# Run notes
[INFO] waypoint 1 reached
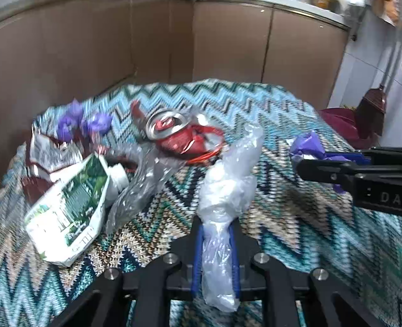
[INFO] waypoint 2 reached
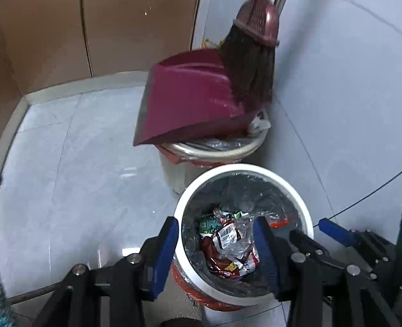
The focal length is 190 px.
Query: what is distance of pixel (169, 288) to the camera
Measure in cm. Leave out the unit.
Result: 39.0
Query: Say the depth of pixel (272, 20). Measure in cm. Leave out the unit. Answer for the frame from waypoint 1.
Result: 81.2
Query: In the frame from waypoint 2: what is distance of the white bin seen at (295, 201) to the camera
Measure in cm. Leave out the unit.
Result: 33.5
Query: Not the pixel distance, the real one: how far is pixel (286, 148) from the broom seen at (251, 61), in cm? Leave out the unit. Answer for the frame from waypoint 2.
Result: 23.7
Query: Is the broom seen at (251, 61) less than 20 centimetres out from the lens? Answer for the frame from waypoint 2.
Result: No.
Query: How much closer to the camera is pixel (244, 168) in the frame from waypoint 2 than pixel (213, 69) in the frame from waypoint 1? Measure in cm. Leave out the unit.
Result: 78.1
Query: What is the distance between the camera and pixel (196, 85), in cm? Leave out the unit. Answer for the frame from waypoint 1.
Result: 40.9
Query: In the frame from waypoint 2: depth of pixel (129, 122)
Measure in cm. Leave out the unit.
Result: 72.9
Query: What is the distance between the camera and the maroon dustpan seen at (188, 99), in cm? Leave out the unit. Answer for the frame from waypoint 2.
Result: 37.5
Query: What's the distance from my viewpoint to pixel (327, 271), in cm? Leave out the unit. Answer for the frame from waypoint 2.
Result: 6.4
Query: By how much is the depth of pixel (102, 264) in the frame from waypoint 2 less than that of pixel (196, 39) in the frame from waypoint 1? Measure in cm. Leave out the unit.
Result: 58.0
